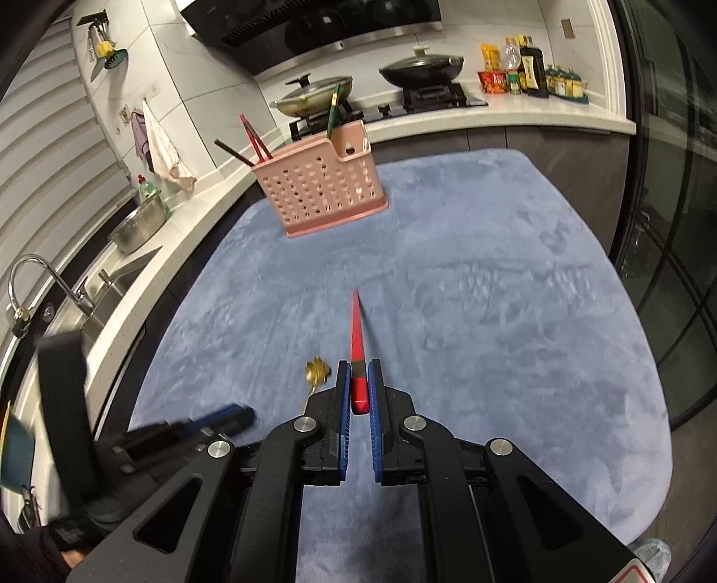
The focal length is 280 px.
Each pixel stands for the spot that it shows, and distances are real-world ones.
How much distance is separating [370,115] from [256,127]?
1.898 feet

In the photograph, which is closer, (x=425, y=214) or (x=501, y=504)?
(x=501, y=504)

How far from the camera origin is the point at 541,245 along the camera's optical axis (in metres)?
0.288

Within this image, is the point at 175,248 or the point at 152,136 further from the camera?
the point at 152,136

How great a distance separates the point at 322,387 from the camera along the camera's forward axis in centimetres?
26.1

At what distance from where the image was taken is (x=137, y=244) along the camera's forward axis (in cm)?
72.1

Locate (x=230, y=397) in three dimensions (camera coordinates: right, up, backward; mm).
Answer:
(-151, -111, -285)

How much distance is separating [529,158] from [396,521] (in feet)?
3.014

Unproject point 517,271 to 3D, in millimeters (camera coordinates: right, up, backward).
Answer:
(177, 34, -277)

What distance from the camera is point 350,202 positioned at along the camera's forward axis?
43.3cm

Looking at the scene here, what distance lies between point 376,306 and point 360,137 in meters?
0.282

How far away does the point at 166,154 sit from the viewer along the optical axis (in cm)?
70.2

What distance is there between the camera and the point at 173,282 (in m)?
0.522

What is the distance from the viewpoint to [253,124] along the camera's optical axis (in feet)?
3.294

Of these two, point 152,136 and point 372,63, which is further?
point 372,63

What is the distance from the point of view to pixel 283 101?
787 millimetres

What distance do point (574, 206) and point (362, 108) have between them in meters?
0.984

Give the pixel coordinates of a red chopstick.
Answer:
(357, 341)
